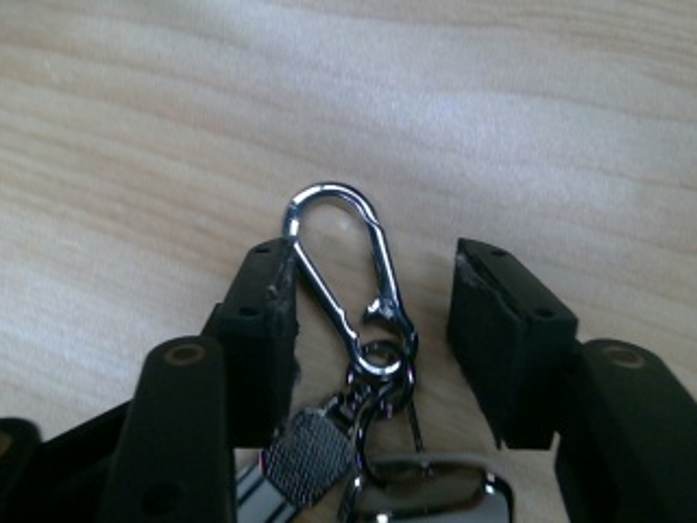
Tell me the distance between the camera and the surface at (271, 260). 8.7 cm
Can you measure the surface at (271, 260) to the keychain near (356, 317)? 3.0 cm
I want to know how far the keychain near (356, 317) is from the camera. 10.9 cm
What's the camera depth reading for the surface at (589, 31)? 11.5 cm
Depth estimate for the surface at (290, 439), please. 10.0 cm
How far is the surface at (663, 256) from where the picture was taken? 11.5 cm
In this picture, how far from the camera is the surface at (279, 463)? 9.9 cm
